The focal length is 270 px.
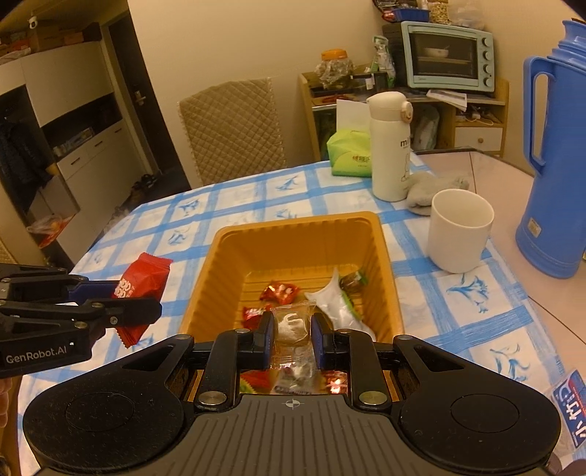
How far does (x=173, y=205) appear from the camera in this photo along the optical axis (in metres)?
0.62

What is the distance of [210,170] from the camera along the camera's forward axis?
121.5 centimetres

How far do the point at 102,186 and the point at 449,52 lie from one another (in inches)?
112.16

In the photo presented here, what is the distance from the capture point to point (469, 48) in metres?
0.73

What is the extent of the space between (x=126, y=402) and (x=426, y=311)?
0.31 metres

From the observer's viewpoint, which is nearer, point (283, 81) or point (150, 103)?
point (283, 81)

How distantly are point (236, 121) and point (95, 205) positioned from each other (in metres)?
1.85

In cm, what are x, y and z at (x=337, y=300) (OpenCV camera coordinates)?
(5.0, 5.2, 29.8)

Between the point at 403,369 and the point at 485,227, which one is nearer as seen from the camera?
the point at 403,369

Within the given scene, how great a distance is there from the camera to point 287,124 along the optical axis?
129.1cm

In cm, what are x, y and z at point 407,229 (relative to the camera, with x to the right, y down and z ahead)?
(17.8, -3.7, 39.8)

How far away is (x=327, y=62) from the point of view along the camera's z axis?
37.70 inches

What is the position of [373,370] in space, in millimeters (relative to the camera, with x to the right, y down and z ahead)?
(22, 32, 69)

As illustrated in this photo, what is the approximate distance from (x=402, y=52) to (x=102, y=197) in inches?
104.21

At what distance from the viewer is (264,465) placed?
0.04 m

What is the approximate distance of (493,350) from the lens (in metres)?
0.23

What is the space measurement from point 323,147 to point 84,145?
2.29m

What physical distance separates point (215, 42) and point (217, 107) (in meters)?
0.38

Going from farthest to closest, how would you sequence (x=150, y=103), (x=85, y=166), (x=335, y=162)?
1. (x=150, y=103)
2. (x=85, y=166)
3. (x=335, y=162)

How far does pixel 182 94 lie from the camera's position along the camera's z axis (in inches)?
45.33

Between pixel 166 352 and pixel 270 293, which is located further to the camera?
pixel 270 293

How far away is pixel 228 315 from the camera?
12.91 inches

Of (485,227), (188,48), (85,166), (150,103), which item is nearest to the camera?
(485,227)
